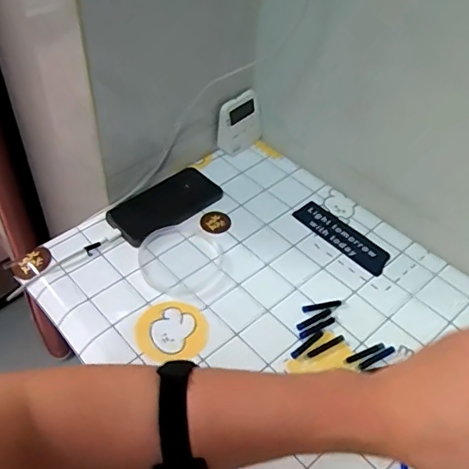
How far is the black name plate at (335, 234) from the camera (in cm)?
66.2
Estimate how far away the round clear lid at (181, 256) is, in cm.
62.1
